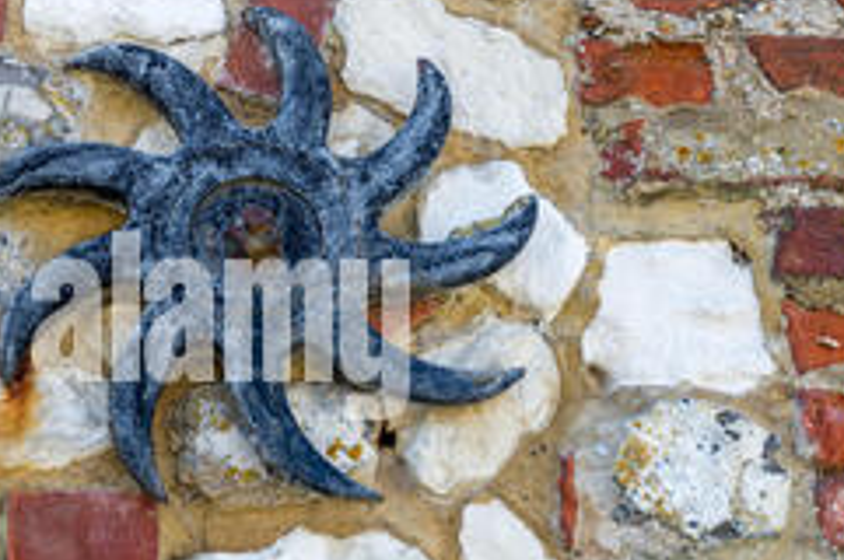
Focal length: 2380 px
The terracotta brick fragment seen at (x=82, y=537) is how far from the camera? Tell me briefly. The camera sees the terracotta brick fragment seen at (x=82, y=537) at a depth of 1.660 m.
